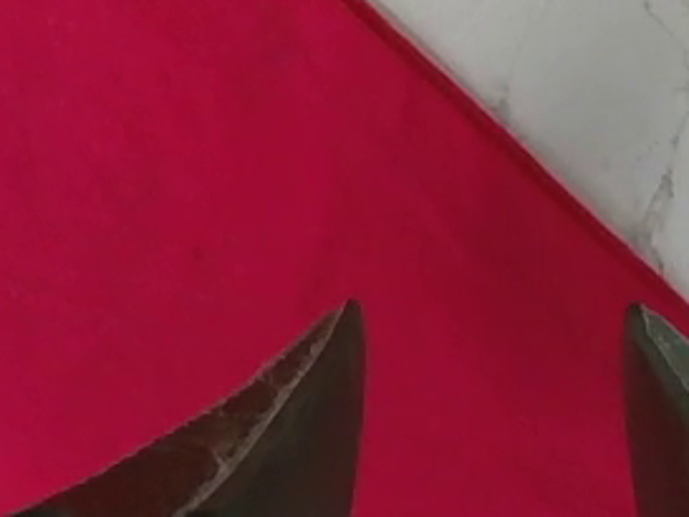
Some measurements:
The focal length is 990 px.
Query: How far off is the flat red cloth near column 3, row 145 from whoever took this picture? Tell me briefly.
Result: Roughly 22.5 cm from the viewpoint.
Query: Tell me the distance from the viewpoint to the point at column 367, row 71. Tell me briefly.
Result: Close to 19.1 cm.
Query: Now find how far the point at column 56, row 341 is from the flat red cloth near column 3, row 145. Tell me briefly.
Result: I get 4.4 cm.
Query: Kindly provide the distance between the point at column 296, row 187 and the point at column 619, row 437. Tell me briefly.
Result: Approximately 7.9 cm.
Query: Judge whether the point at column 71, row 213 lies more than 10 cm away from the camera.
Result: yes
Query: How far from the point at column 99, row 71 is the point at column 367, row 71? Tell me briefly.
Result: Close to 6.0 cm.
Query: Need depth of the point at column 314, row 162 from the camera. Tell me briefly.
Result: About 19.8 cm.
